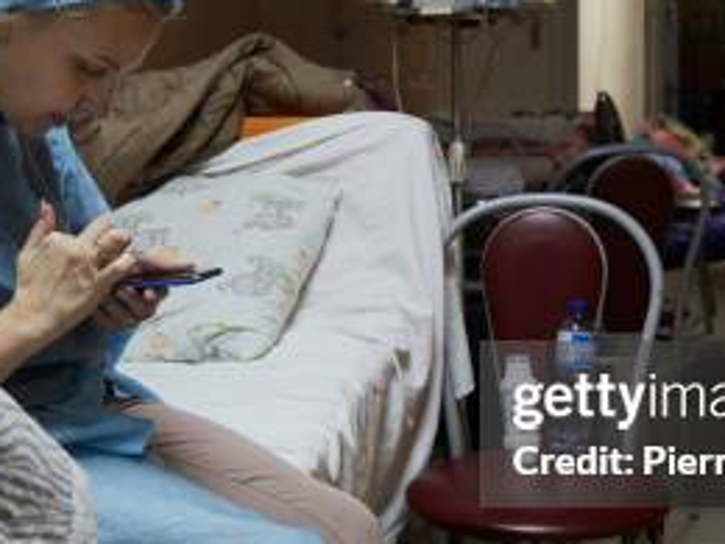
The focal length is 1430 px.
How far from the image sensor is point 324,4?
439 centimetres

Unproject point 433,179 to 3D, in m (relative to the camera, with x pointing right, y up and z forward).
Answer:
(0.13, 0.17, 2.60)

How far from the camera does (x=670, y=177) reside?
3111mm

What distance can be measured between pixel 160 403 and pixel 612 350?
944mm

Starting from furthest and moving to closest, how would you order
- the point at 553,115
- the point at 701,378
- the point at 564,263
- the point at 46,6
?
the point at 553,115, the point at 701,378, the point at 564,263, the point at 46,6

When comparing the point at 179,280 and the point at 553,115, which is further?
the point at 553,115

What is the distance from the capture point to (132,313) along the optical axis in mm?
1579

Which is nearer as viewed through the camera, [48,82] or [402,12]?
[48,82]

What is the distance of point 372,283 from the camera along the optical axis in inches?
98.6

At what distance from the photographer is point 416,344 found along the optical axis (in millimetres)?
2396

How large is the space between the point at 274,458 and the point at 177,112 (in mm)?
1164

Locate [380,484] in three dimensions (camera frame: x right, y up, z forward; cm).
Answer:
(3, -32, 217)

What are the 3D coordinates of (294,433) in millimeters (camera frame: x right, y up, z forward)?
(-90, -212, 1876)

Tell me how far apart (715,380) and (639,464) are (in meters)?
1.17

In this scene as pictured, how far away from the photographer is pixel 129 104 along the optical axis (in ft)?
8.86

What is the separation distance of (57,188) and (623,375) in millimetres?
1082

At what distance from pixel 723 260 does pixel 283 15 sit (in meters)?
3.00

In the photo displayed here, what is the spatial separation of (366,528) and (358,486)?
0.47m

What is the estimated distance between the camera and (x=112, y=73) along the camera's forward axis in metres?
1.56

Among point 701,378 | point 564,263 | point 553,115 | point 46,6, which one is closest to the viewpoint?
point 46,6

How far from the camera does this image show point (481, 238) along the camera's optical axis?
2.91 meters

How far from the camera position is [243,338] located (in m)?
2.25

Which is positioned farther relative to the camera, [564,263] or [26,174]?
[564,263]
